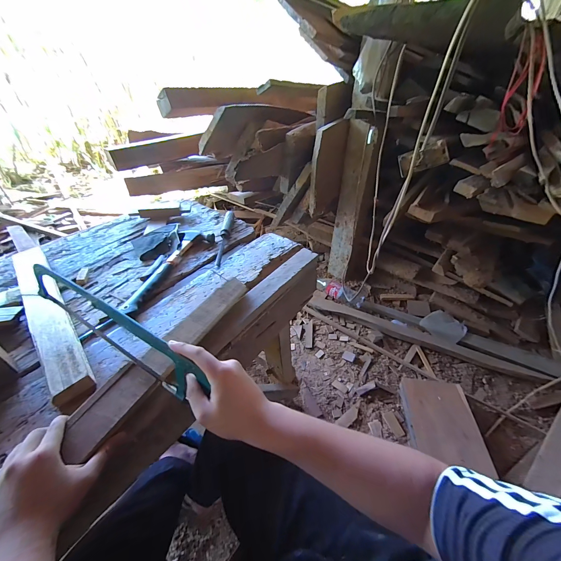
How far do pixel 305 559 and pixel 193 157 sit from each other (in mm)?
1898

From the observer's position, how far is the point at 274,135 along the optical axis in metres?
1.190

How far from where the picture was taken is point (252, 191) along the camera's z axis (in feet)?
5.033

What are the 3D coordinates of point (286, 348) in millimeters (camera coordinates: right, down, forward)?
(20, 218, 848)

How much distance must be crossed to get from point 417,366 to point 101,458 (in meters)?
1.250

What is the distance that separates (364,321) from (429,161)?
0.927m

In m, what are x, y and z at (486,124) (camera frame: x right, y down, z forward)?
(0.605, -0.457, 0.776)

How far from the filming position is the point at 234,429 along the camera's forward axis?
31.9 centimetres

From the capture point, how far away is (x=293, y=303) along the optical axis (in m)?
0.694

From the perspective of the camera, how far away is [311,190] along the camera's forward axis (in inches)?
49.71

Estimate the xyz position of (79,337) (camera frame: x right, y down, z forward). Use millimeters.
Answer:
(-392, 111, 515)

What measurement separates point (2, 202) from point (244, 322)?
230.7 cm

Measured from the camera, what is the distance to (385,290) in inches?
62.11

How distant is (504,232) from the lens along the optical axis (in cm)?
128.0

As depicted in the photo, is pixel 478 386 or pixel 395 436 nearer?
pixel 395 436

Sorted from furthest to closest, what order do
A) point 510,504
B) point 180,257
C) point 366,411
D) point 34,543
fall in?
point 366,411 → point 180,257 → point 34,543 → point 510,504

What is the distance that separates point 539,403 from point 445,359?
14.62 inches

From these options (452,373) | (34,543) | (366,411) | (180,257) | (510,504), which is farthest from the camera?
(452,373)

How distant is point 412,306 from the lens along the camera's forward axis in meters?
1.492

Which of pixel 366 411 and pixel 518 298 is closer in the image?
pixel 366 411

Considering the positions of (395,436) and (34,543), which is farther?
(395,436)

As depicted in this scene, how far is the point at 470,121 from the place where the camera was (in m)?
0.763

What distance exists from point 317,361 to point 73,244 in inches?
41.37
